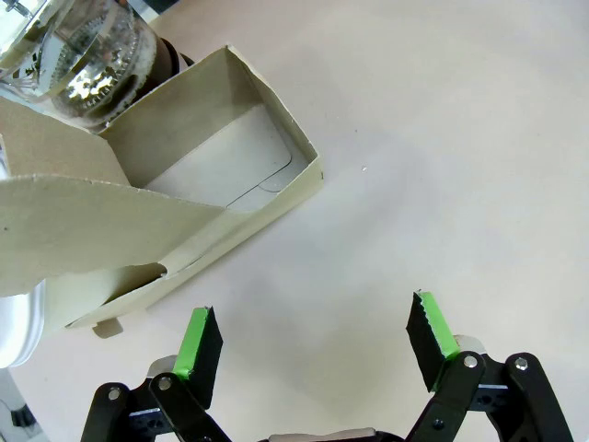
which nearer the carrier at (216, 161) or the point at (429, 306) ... The point at (429, 306)
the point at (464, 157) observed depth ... 23 cm
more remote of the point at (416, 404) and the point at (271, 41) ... The point at (271, 41)
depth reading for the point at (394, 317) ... 23 cm
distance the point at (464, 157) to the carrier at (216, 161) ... 19 cm
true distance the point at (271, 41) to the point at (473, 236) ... 23 cm
